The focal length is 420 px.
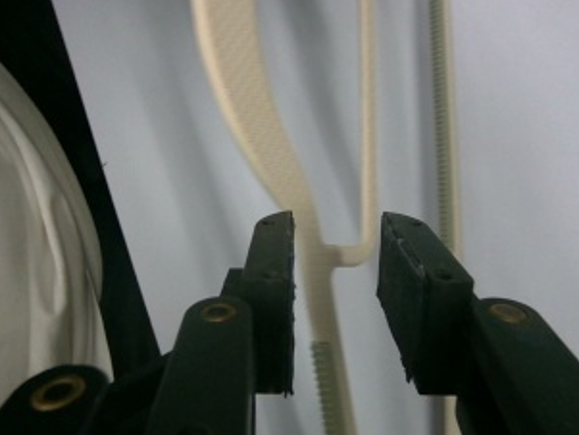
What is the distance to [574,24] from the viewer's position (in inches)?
7.48

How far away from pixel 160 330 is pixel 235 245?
0.172ft

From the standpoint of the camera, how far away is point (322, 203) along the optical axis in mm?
194

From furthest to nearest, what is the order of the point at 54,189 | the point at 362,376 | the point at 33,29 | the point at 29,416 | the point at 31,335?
1. the point at 33,29
2. the point at 54,189
3. the point at 31,335
4. the point at 362,376
5. the point at 29,416

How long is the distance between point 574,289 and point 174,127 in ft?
0.65

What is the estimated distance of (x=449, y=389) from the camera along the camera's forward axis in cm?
7.4

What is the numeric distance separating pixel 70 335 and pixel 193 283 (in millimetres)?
89

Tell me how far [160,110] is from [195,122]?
1.9 centimetres

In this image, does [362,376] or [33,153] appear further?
[33,153]

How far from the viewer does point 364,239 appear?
0.19m

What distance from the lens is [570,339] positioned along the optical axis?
0.17 meters

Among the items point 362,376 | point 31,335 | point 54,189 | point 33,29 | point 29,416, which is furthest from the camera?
point 33,29

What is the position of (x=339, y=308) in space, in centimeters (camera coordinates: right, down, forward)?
(2.3, 4.1, 18.7)

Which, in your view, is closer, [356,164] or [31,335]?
[356,164]

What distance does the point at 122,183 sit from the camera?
0.677ft

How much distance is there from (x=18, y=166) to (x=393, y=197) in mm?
204

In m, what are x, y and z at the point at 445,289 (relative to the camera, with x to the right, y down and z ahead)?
(0.027, 0.012, 0.071)

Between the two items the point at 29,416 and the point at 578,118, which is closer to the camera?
the point at 29,416

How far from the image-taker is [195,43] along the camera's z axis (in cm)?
21.0

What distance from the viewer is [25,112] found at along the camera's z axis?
0.850 feet

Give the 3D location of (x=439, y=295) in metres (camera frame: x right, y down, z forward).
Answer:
(0.026, 0.013, 0.071)

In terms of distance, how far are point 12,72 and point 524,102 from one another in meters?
0.30

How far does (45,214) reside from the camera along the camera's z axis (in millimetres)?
233
